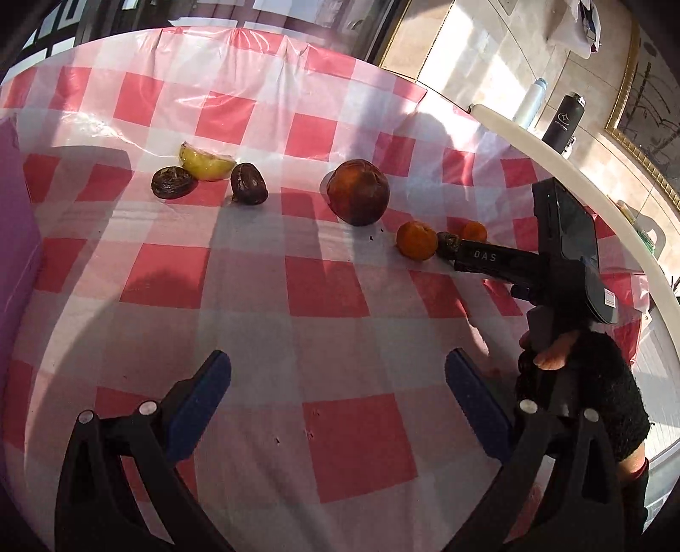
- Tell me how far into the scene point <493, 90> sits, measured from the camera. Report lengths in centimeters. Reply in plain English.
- Roughly 46.1 centimeters from the viewpoint.
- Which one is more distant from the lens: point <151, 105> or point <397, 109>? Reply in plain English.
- My answer is point <397, 109>.
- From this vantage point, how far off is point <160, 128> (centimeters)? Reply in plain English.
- 19.8 centimeters, roughly.
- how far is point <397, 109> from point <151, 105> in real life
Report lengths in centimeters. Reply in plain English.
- approx 29.1 centimeters
